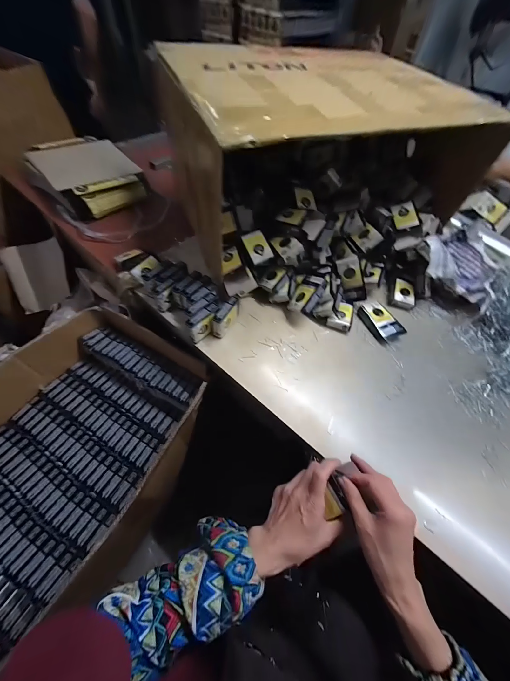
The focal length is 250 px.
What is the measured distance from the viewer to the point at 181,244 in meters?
0.694

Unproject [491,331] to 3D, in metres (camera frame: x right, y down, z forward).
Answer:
(0.504, -0.020, 0.539)

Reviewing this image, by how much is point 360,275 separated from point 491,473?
0.411m

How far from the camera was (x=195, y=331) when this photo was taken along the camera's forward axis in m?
0.478

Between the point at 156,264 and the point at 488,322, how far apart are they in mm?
735

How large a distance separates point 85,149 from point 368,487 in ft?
3.754

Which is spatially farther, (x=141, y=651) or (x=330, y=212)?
(x=330, y=212)

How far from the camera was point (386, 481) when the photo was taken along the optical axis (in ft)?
1.097

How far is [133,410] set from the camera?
590mm

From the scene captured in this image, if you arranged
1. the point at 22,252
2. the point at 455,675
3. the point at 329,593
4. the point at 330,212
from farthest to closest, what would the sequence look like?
the point at 22,252, the point at 330,212, the point at 329,593, the point at 455,675

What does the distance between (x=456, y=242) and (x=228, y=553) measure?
78.8 centimetres

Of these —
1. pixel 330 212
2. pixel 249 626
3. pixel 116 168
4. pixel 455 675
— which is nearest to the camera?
pixel 455 675

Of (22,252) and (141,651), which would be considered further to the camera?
(22,252)

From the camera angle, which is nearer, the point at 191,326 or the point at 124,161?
the point at 191,326

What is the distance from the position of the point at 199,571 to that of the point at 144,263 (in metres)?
0.542

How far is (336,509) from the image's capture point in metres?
0.337

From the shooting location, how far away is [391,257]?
613 mm

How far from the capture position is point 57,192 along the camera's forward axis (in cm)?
68.6

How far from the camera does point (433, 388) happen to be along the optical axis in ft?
1.623

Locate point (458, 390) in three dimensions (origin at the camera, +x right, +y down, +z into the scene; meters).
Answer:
(0.390, 0.096, 0.484)

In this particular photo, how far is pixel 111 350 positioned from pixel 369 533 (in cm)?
60.8

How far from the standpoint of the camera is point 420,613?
0.887ft

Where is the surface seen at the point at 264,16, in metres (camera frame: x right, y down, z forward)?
(0.029, -0.992, 0.777)
